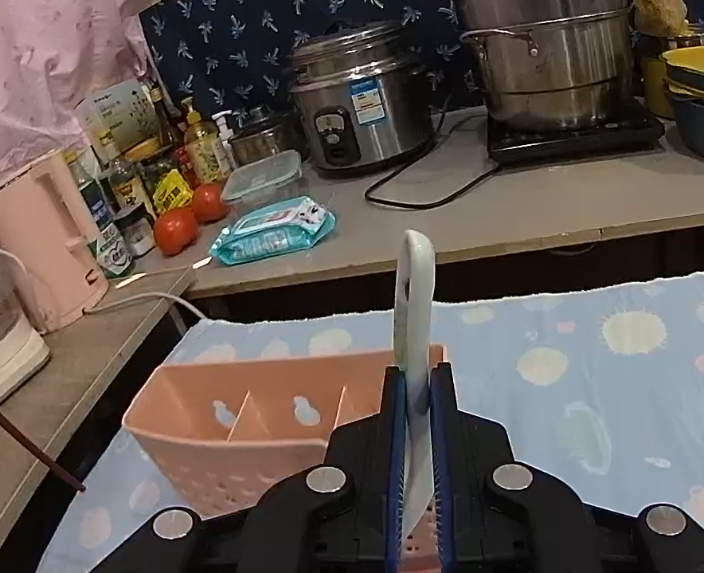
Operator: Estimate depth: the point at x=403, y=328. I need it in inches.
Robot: 4.3 in
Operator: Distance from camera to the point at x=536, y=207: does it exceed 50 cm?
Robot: Yes
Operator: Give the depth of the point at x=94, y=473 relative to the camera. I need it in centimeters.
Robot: 44.3 cm
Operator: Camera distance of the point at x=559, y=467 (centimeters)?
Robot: 31.1 cm
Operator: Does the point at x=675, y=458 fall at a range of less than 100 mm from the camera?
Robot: No
